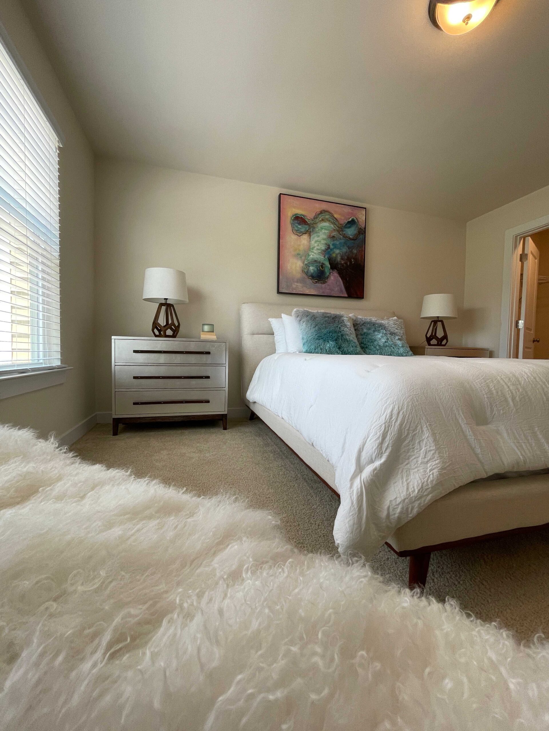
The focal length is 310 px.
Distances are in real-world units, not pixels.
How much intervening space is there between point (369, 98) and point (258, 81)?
0.76m

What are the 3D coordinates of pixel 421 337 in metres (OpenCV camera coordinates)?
(1.86, -0.36, 3.95)

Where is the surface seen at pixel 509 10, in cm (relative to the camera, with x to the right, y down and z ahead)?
(120, -181, 159)

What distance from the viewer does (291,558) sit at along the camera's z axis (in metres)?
0.40

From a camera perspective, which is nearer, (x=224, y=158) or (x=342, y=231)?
(x=224, y=158)

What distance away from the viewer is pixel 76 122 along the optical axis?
2379 mm

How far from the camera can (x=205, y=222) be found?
3123 mm

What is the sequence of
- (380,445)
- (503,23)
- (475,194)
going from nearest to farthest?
(380,445), (503,23), (475,194)

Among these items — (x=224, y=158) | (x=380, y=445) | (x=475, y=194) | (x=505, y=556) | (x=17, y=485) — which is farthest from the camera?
(x=475, y=194)

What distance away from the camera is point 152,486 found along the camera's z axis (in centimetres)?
53

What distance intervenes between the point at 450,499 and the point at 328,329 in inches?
69.6

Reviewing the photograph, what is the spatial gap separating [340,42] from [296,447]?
89.1 inches

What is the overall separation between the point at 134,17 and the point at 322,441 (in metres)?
2.38

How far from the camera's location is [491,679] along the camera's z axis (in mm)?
256

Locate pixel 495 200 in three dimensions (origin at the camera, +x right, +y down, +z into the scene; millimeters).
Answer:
(2487, -1859, 3514)

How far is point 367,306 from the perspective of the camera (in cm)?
367

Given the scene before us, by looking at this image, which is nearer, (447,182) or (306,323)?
(306,323)

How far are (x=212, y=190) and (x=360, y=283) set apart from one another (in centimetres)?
187

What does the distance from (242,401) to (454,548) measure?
2.38 metres

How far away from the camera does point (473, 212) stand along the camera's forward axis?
12.5 feet

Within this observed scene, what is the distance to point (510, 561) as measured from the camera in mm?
1109

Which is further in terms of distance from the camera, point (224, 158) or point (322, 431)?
point (224, 158)

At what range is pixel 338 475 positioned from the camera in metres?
1.03
